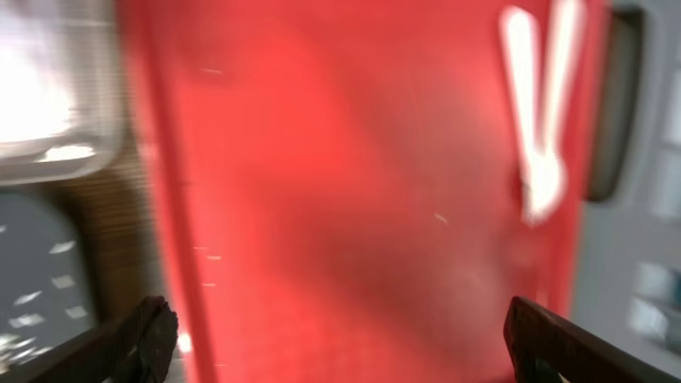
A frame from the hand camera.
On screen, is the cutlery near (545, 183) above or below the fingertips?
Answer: above
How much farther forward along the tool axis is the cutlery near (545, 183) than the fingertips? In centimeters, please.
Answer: 16.2 cm
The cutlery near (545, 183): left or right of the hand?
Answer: right
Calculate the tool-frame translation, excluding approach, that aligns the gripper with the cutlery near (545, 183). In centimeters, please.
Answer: 15.2 cm to the right, then 3.4 cm down
